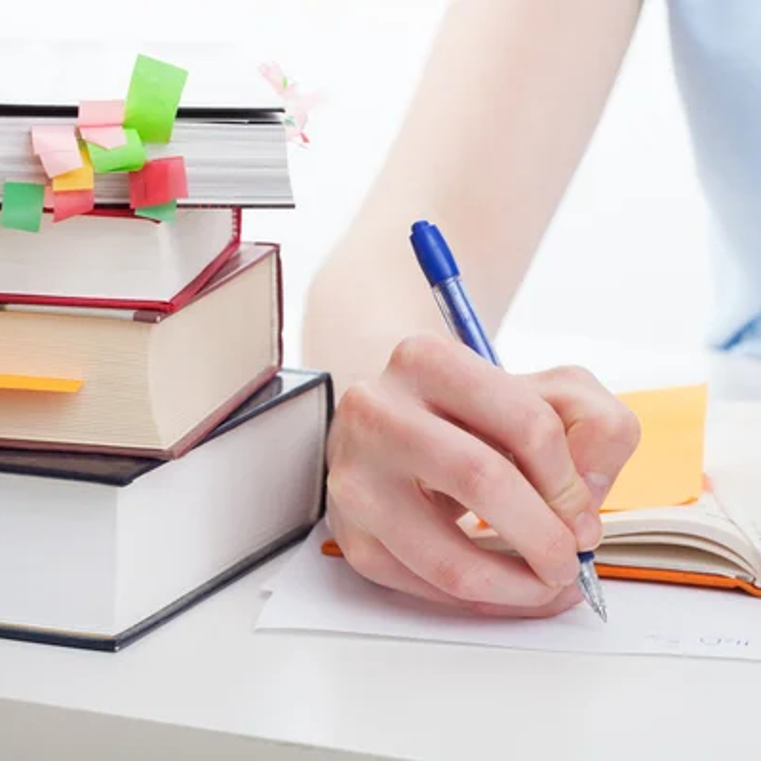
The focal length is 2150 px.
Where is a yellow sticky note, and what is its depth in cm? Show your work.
Pixel: (663, 449)
Edge pixels: (640, 508), (685, 387)
Size in pixels = √((685 - 640)² + (508 - 387)²) = 129 px
True size ≈ 4.6 cm
Depth = focal length × true size / size in pixels = 2150 × 4.6 / 129 = 76.7 cm
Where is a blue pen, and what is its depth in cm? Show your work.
Pixel: (480, 345)
Edge pixels: (415, 223), (605, 619)
Size in pixels = √((605 - 415)² + (619 - 223)²) = 439 px
True size ≈ 14.2 cm
Depth = focal length × true size / size in pixels = 2150 × 14.2 / 439 = 69.5 cm
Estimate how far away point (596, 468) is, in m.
0.676
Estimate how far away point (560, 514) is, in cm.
65.7
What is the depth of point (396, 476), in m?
0.664
